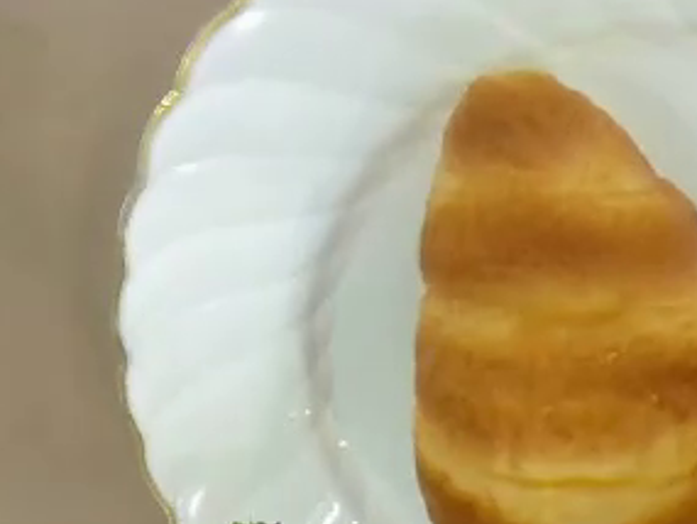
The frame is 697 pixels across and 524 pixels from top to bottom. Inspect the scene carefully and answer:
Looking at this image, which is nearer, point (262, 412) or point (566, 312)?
point (566, 312)

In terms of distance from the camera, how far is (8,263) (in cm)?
20.2

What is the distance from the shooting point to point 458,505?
0.144 metres

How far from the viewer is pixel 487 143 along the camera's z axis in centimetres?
13.9

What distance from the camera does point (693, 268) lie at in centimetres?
13.7

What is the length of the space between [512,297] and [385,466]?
0.220 feet

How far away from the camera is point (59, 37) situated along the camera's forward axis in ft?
0.595

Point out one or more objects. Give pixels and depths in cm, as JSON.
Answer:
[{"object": "bread", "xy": [593, 402], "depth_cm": 13.1}]

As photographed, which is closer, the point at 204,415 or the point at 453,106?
the point at 453,106

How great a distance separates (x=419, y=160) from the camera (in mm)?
163

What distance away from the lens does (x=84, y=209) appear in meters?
0.192

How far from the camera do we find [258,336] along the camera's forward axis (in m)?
0.180

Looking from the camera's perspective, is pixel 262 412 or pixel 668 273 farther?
pixel 262 412

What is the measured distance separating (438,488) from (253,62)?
0.271 ft

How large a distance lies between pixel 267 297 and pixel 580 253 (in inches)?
2.72

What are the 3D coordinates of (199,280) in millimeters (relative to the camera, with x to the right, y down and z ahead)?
(-30, 3, 176)

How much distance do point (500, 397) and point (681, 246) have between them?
3.9cm

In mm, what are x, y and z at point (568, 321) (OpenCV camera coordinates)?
(34, 9, 132)
